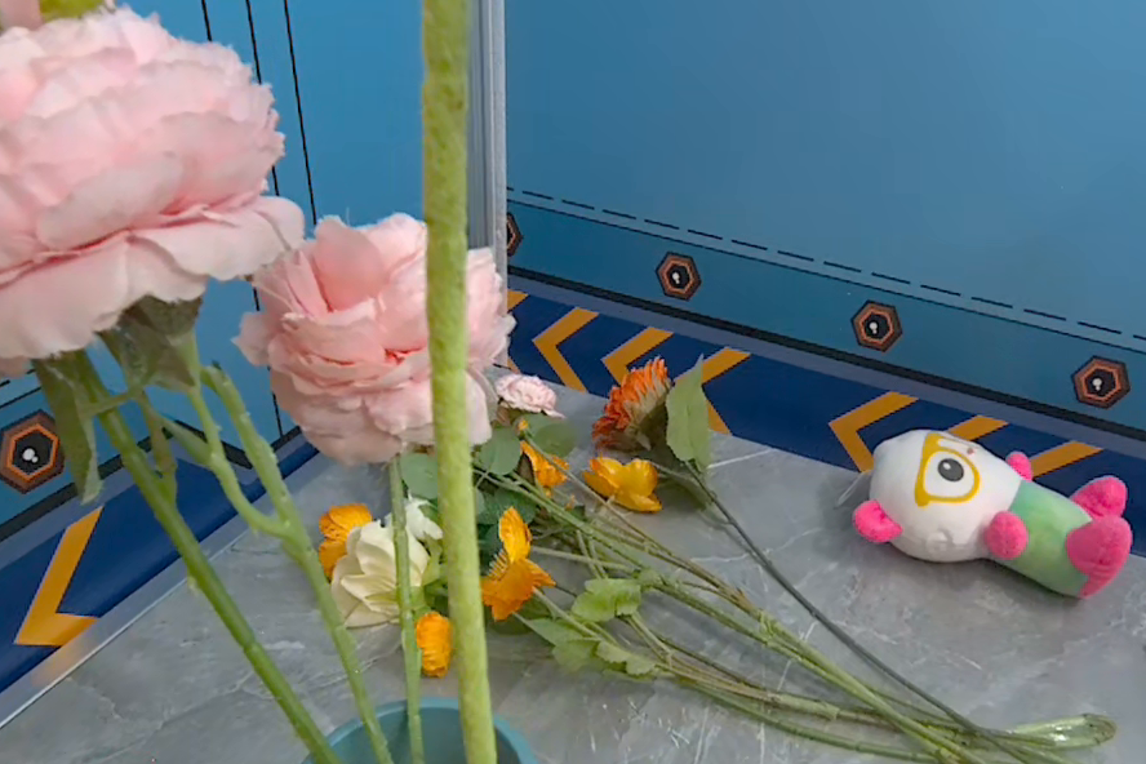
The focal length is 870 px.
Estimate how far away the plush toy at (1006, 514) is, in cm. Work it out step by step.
True size ≈ 18.8 cm
Opposite edges: (871, 479), (1129, 547)
Size in pixels = √((1129 − 871)² + (547 − 479)²) = 267 px
Depth = focal length × true size / size in pixels = 870 × 18.8 / 267 = 61.3 cm
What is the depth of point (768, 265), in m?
0.812
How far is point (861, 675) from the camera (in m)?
0.595
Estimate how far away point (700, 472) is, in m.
0.748
